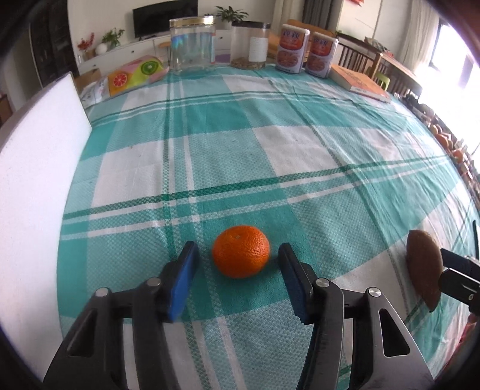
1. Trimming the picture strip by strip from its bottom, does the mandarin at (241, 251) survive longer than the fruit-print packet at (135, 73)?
no
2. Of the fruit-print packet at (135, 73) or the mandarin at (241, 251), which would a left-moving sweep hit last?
the fruit-print packet
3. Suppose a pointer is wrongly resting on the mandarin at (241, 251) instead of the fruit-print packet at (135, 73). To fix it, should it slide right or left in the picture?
left
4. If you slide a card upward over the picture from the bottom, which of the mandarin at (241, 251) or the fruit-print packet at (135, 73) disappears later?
the fruit-print packet
